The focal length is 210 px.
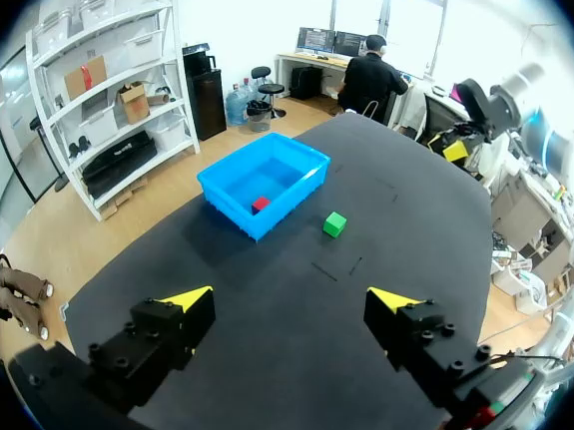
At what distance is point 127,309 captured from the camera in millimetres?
257

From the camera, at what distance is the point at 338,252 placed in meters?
0.36

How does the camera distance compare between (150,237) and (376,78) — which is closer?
(150,237)

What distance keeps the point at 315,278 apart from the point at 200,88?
1893mm

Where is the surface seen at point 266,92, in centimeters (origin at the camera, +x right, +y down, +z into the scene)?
(-23.1, -133.4, 200.2)

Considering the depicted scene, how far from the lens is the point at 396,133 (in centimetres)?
71.3

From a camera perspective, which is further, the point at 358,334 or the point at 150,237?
the point at 150,237

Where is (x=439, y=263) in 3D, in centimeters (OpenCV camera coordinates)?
(31.7, 10.2, 34.4)

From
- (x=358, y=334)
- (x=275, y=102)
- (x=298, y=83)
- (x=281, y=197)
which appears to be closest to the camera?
(x=358, y=334)

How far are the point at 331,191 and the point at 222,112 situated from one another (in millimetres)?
1874

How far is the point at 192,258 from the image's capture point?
341mm

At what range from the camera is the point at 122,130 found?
3.469ft

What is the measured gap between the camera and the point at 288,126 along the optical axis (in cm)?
213.1

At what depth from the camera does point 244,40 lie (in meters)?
1.68

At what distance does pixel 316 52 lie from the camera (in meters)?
2.26

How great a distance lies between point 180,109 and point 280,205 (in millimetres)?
1732

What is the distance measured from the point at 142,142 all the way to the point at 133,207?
553 millimetres
